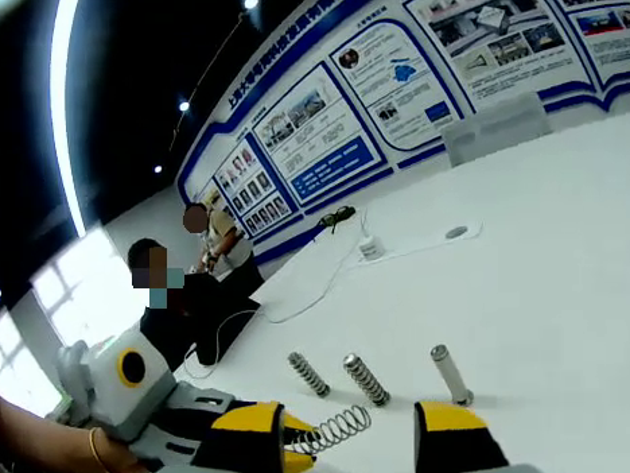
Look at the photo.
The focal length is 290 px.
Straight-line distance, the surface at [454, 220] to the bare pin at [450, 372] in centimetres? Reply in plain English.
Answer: That's roughly 39.3 cm.
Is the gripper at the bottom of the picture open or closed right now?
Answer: It is open.
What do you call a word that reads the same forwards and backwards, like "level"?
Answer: A word that reads the same in both directions is called a palindrome.
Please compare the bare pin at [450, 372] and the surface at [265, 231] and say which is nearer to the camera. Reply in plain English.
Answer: Looks like the bare pin at [450, 372].
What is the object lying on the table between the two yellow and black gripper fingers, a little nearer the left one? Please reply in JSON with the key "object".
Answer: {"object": "loose coil spring"}
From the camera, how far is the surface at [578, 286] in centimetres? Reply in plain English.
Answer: Estimated at 16.9 cm.
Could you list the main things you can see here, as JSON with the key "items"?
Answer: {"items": ["white table", "yellow and black gripper fingers", "loose coil spring", "metal pins with springs on them", "metal pin without a spring", "glasses", "white cable", "wall display panels", "people", "ceiling lights", "windows"]}
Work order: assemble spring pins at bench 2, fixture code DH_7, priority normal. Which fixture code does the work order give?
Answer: The work order gives the fixture code DH_7.
